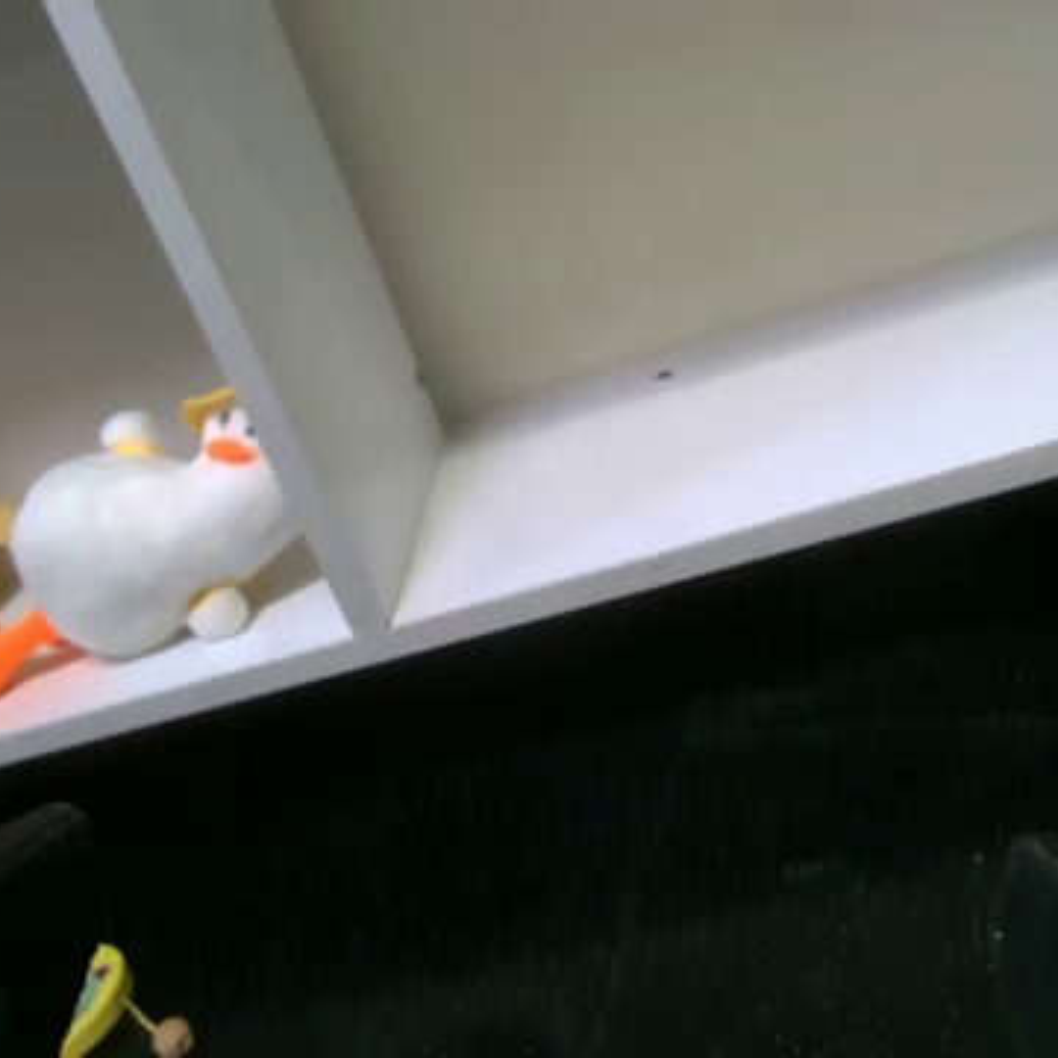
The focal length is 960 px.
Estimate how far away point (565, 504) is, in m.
0.347
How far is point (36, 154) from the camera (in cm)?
39.3
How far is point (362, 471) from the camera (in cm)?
32.4
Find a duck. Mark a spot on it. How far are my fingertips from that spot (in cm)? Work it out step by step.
Where the fingertips would meet: pixel (569, 824), depth ≈ 9.8 cm
Duck: pixel (148, 530), depth ≈ 32.2 cm
Forward = object depth − fingertip depth = 32.2 − 9.8 = 22.4 cm
Right of the fingertips ≈ -14.1 cm
Down from the fingertips ≈ -3.2 cm
Total distance = √(forward² + right² + down²) = √(22.4² + (-14.1)² + (-3.2)²) = 26.7 cm
